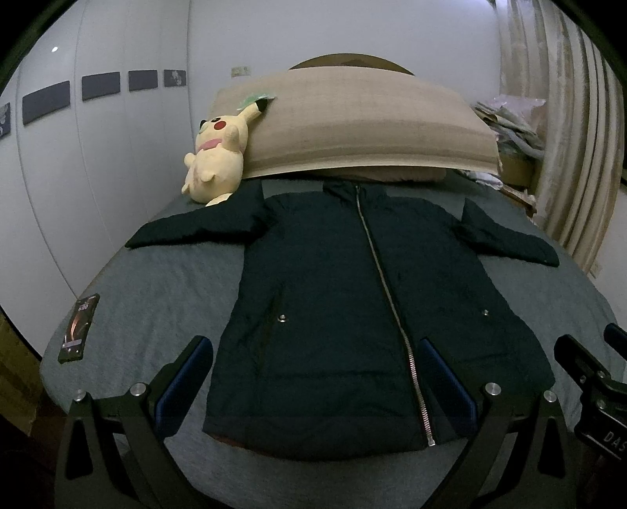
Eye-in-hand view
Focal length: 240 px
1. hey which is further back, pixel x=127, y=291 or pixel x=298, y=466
Pixel x=127, y=291, I'd say.
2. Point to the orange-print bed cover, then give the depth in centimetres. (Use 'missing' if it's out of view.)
missing
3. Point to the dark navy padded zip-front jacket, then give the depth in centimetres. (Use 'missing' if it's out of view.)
x=353, y=313, 32 cm
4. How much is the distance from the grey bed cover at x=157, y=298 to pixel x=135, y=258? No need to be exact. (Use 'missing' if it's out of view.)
roughly 16 cm
